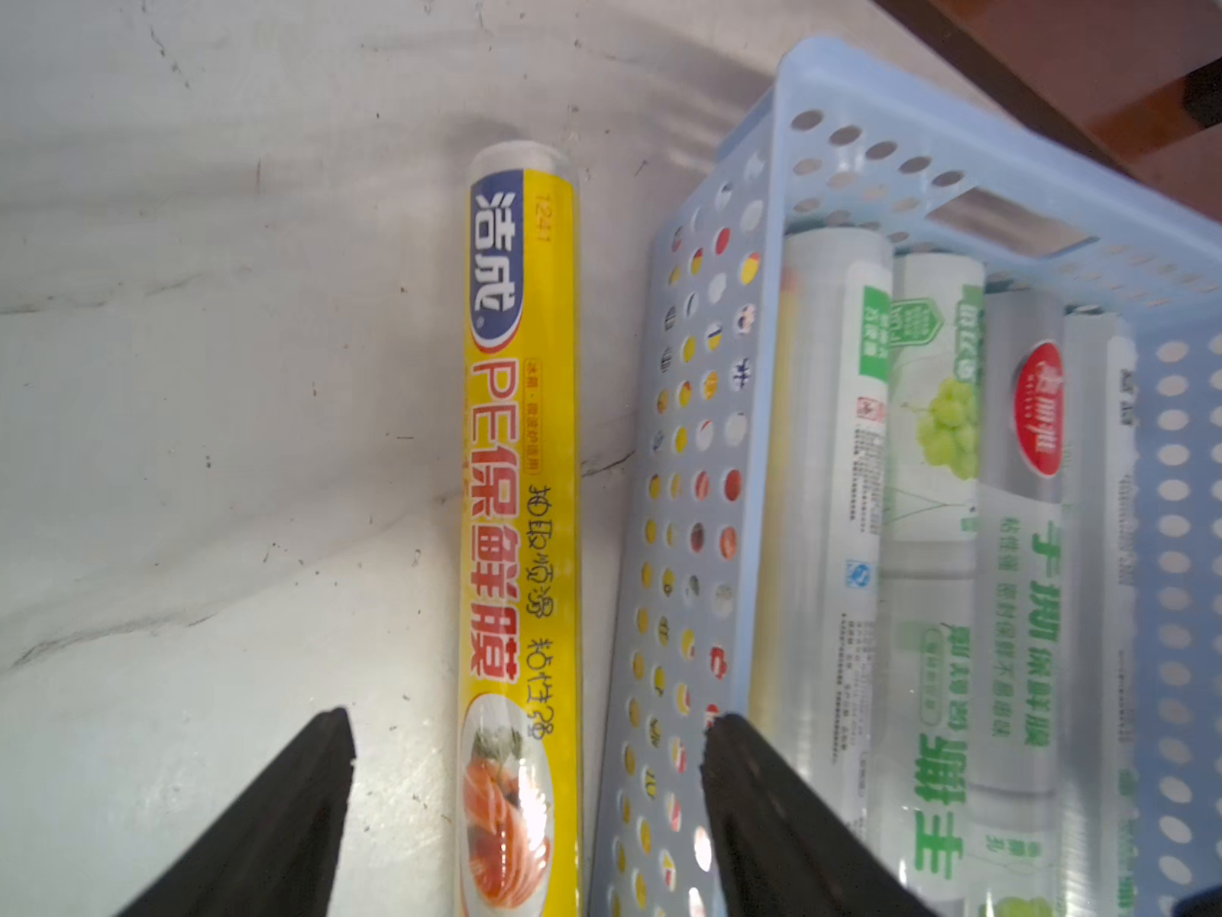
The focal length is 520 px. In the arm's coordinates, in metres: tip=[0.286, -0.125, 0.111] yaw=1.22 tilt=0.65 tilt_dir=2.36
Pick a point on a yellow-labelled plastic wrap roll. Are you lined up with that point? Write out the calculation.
Yellow-labelled plastic wrap roll: pixel (519, 769)
Spot straight below the gripper: (467, 647)
Error right in the picture ≈ 0.015 m
Error up in the picture ≈ -0.034 m
Picture right, in the arm's axes = (cos(yaw), sin(yaw)) = (cos(1.22), sin(1.22)) = (0.344, 0.939)
Picture up, in the arm's axes = (-sin(yaw), cos(yaw)) = (-0.939, 0.344)
Move = error right · picture right + error up · picture up = 0.015 · (0.344, 0.939) + (-0.034) · (-0.939, 0.344) = (0.037, 0.002) m
Target = tip + move = (0.286, -0.125) + (0.037, 0.002) = (0.323, -0.123) m
Distance to move = √(0.037² + 0.002²) = 0.037 m
Lined up (within 0.02 m)? 0.037 ≥ 0.02, so no
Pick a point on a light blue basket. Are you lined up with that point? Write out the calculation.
Light blue basket: pixel (855, 147)
Spot straight below the gripper: (467, 647)
Error right in the picture ≈ 0.108 m
Error up in the picture ≈ 0.144 m
Picture right, in the arm's axes = (cos(yaw), sin(yaw)) = (cos(1.22), sin(1.22)) = (0.344, 0.939)
Picture up, in the arm's axes = (-sin(yaw), cos(yaw)) = (-0.939, 0.344)
Move = error right · picture right + error up · picture up = 0.108 · (0.344, 0.939) + 0.144 · (-0.939, 0.344) = (-0.098, 0.151) m
Target = tip + move = (0.286, -0.125) + (-0.098, 0.151) = (0.188, 0.026) m
Distance to move = √((-0.098)² + 0.151²) = 0.180 m
Lined up (within 0.02 m)? 0.180 ≥ 0.02, so no
